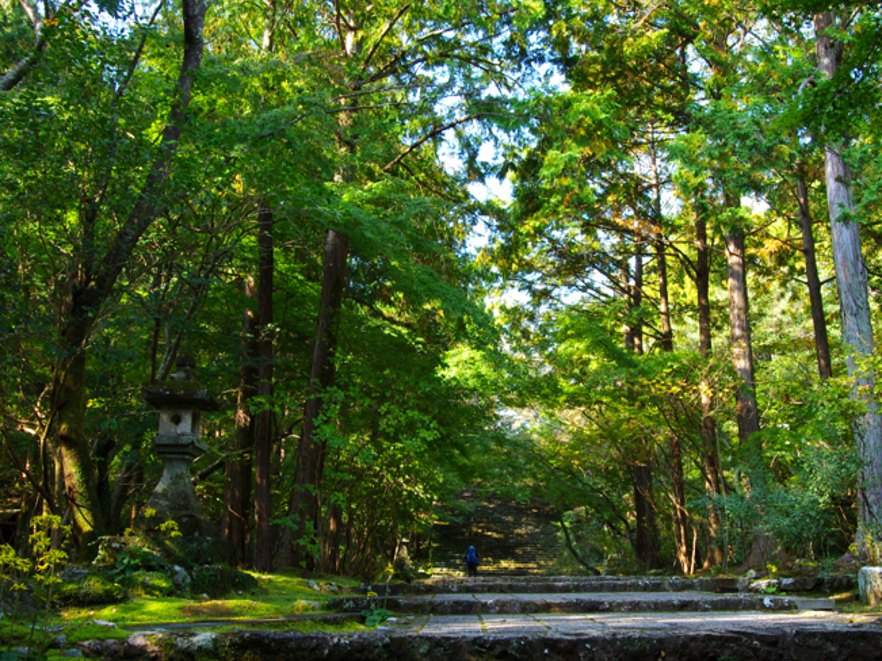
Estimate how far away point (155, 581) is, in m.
5.223
